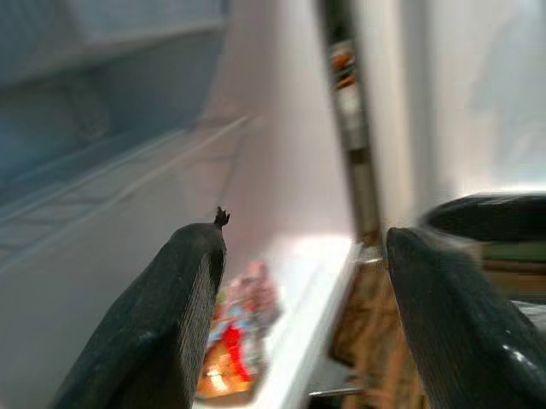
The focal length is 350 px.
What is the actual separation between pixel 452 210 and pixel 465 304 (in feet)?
0.511

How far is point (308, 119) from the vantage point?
14.18 inches

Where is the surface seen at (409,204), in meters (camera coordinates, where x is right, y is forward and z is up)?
(0.142, 0.371, 0.000)

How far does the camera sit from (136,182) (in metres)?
0.374

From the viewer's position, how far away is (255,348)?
1.023 ft

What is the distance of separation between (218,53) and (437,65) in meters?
0.214

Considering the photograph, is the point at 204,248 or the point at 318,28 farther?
the point at 318,28

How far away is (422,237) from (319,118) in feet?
0.939

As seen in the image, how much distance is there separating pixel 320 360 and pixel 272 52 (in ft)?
0.960

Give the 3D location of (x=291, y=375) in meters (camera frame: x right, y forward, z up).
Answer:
(0.013, 0.287, -0.141)

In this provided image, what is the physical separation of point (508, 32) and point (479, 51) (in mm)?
25

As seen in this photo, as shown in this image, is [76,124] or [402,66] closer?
[402,66]

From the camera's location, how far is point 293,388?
27.8 centimetres

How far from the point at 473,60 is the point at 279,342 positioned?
1.039 feet

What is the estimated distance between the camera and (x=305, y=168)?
15.40 inches

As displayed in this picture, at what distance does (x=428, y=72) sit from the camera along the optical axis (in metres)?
0.322

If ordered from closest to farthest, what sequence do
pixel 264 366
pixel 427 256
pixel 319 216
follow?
1. pixel 427 256
2. pixel 264 366
3. pixel 319 216

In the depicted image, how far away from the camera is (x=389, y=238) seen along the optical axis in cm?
10.2

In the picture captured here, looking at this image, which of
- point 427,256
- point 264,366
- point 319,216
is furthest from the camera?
point 319,216

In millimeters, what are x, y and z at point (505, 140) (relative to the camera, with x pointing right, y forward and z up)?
(229, 345, 64)

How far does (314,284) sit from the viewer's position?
375 mm

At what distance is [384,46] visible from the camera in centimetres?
30.0

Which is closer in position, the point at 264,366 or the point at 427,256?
the point at 427,256
